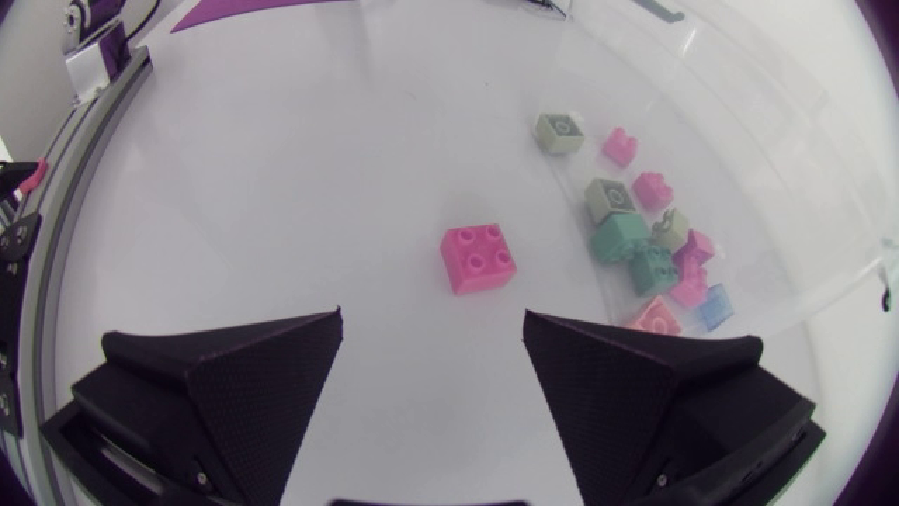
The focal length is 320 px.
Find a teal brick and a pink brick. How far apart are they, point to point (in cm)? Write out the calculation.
Teal brick: pixel (622, 232), depth ≈ 18.0 cm
Pink brick: pixel (482, 269), depth ≈ 16.0 cm
Difference in the image plane ≈ 9.8 cm
Depth difference = 18.0 - 16.0 = 2.0 cm
Total distance = √(difference in the image plane² + depth difference²) = √(9.8² + 2.0²) = 10.0 cm
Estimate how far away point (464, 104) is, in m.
0.279
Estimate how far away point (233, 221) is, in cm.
16.8
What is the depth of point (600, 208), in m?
0.230
